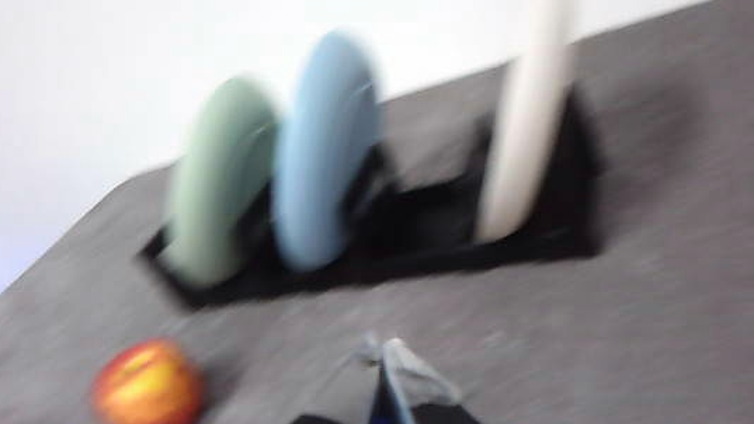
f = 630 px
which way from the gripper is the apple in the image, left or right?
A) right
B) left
B) left
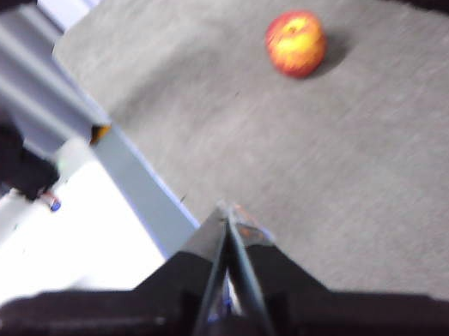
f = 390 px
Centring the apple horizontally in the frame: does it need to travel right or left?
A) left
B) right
A) left
